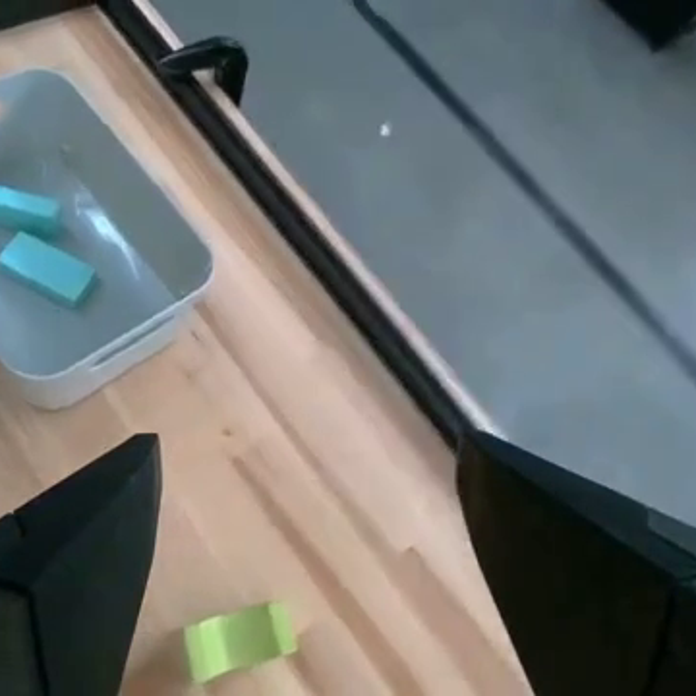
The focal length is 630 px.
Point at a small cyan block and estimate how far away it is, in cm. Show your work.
Position in the image: (33, 260)
Endpoints: (6, 246), (87, 292)
Span in the image = sqrt((87 - 6)^2 + (292 - 246)^2) = 93 px
True span: about 6.3 cm
Depth = focal length * true span / span in the image = 630 * 6.3 / 93 = 42.7 cm
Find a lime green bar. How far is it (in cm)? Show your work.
Position in the image: (238, 638)
Endpoints: (189, 656), (290, 622)
Span in the image = sqrt((290 - 189)^2 + (656 - 622)^2) = 107 px
True span: about 5.9 cm
Depth = focal length * true span / span in the image = 630 * 5.9 / 107 = 34.7 cm
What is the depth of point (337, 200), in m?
1.665
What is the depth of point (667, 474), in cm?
156.0
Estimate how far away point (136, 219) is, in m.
0.437
